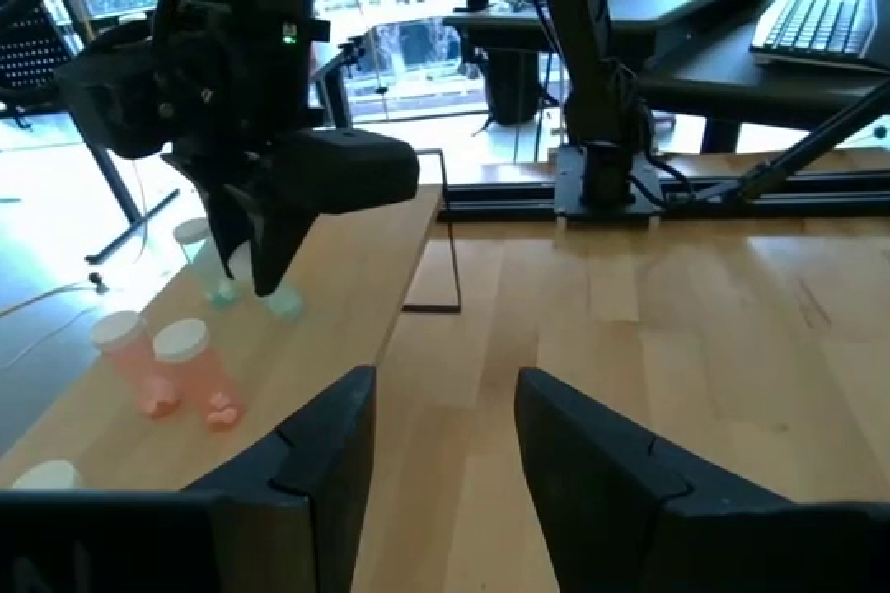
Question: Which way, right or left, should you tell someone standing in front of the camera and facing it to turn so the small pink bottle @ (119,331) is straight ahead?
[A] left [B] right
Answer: [B] right

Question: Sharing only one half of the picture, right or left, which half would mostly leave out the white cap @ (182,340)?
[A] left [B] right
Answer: [B] right

